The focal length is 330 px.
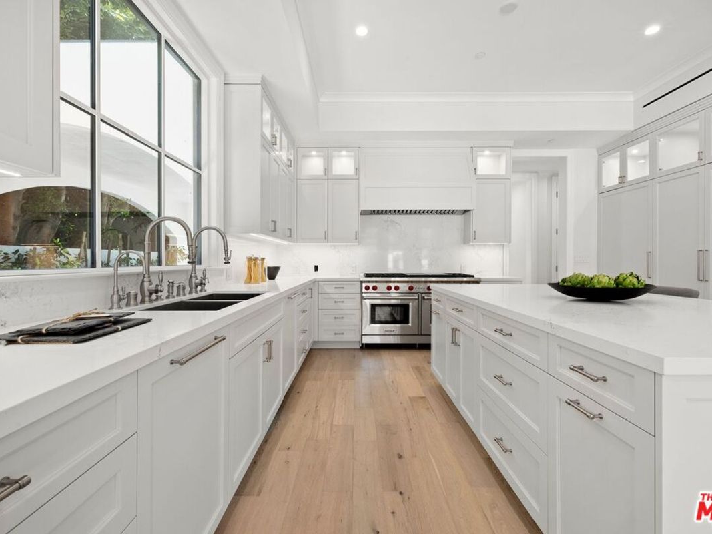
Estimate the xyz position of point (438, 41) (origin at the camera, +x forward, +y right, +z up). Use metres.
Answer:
(2.87, 0.73, 1.97)

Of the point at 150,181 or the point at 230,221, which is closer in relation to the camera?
the point at 150,181

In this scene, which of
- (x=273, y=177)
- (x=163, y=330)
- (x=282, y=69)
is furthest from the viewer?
(x=273, y=177)

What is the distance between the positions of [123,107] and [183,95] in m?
0.83

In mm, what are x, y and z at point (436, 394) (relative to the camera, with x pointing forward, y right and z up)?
(2650, 653, -1027)

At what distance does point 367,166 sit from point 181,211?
8.45 ft

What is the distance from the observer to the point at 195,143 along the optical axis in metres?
2.56

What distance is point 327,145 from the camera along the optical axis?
4283 millimetres

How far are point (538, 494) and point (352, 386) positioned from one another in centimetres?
177

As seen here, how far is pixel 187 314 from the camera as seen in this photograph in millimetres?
1256

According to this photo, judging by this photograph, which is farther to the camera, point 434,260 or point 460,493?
point 434,260

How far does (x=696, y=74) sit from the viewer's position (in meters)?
3.17

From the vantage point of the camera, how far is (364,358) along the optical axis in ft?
12.0

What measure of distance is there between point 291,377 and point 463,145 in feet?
11.6

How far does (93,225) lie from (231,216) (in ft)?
4.38

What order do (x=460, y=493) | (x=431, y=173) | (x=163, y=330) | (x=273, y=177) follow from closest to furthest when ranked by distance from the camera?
(x=163, y=330) < (x=460, y=493) < (x=273, y=177) < (x=431, y=173)

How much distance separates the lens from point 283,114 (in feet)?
11.4

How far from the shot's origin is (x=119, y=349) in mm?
744

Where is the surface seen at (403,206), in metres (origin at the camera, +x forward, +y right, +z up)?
(4.25, 0.62, 0.78)

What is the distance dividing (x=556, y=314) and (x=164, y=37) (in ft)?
8.70

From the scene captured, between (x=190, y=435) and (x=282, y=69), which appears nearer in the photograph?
(x=190, y=435)

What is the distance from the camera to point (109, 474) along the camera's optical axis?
0.66m

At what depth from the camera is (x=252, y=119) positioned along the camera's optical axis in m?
2.73
